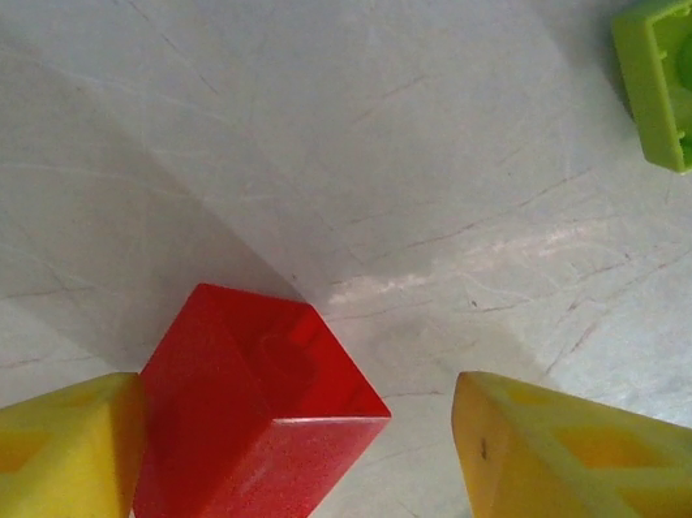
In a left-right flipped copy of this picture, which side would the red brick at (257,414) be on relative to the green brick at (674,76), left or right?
right

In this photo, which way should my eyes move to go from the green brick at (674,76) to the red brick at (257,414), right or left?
left

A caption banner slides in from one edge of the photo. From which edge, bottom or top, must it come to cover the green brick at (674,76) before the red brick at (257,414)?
top

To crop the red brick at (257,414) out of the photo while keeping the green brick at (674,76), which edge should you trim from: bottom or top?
bottom

